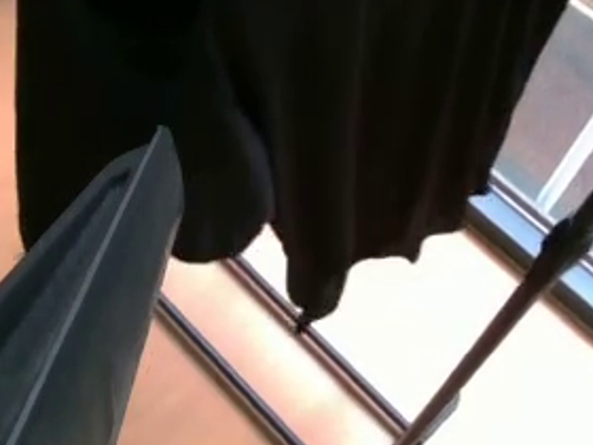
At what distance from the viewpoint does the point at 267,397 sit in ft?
4.26

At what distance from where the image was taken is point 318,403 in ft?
4.24

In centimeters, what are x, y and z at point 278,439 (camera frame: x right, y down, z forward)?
(-3.1, 39.4, 126.2)

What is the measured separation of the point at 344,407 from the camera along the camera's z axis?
128.9 centimetres

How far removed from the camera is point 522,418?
130.8cm

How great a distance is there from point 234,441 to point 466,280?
1.896ft

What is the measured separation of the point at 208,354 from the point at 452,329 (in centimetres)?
48.8

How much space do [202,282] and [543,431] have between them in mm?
733

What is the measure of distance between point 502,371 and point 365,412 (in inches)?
11.65

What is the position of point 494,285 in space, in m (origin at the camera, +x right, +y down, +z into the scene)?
(0.426, 0.137, 1.445)

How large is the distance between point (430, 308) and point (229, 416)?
0.45m

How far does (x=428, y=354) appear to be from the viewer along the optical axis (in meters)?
1.36

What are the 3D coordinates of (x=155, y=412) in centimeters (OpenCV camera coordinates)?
(-25.0, 34.1, 127.5)

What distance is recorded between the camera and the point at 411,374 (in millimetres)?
1335

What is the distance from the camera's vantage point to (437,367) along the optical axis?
1.34m

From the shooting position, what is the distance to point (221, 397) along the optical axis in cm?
129.6

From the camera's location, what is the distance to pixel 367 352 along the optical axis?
1.35m
